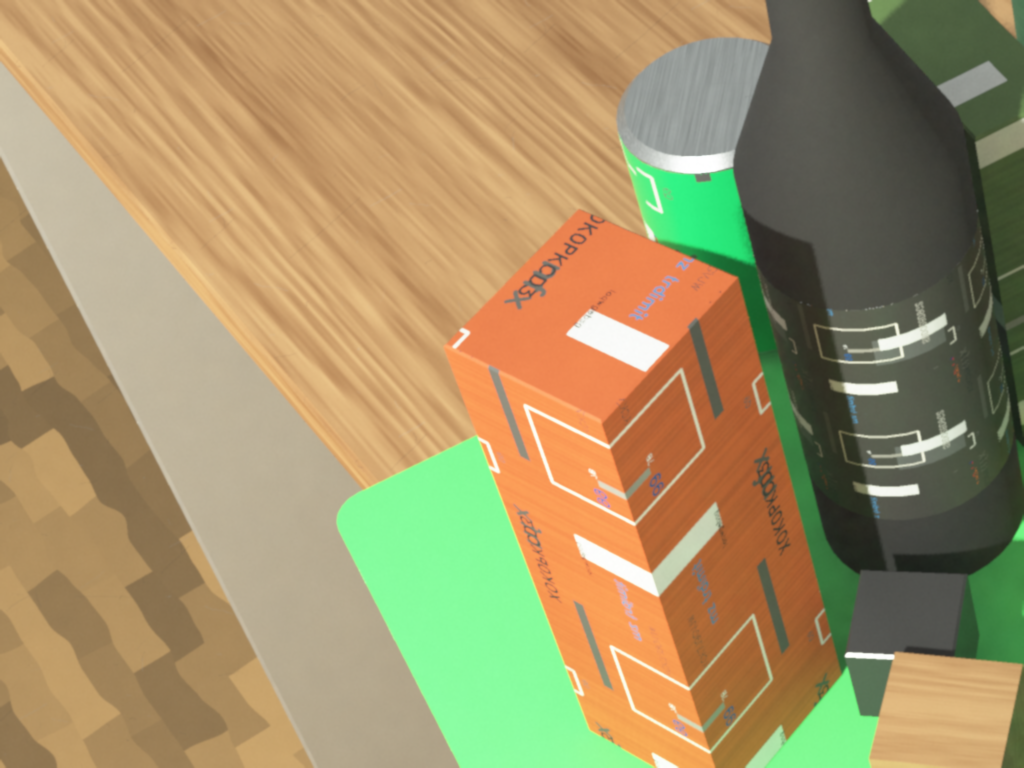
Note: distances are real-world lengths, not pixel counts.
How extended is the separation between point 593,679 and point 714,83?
0.786 ft

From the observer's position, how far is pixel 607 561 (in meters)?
0.90

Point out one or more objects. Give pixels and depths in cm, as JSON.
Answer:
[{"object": "block", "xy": [906, 626], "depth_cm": 96.7}]

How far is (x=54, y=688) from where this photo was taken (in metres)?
2.31

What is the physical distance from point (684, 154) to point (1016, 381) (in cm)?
14.8

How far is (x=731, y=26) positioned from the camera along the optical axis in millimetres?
1259

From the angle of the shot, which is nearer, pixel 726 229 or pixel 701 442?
pixel 701 442

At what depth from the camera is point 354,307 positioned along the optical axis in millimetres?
1197

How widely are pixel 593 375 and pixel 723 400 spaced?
54 mm

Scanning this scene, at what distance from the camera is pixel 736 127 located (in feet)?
3.44

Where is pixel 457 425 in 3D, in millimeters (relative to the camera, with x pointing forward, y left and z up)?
(1136, 22, -17)

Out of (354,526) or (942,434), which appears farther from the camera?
(354,526)

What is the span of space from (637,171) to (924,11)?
13.5 cm

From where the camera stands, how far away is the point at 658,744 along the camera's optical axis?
0.98 metres

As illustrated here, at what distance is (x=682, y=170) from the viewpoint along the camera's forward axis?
3.427ft

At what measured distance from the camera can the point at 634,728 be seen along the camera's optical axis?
985 millimetres

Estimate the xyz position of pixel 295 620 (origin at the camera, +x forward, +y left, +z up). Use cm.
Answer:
(187.2, 14.4, -15.8)

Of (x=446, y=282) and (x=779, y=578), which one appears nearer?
(x=779, y=578)
